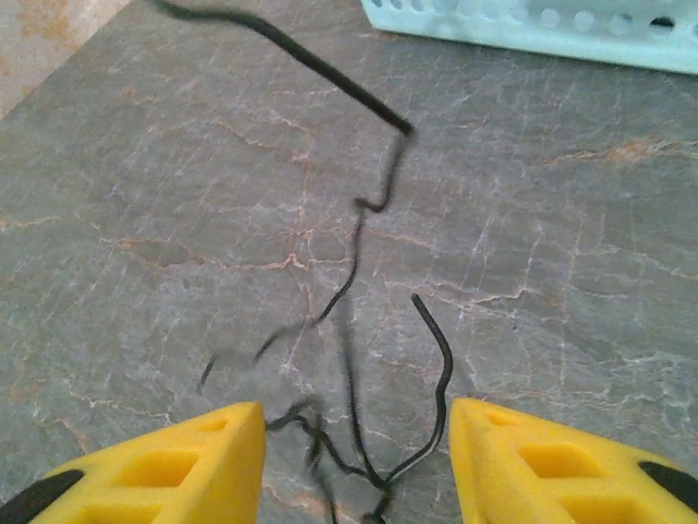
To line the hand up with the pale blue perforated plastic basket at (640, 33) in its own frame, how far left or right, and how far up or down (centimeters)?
11.5 cm to the right, 8.0 cm up
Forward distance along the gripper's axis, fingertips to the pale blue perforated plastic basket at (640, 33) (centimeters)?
~12.4 cm
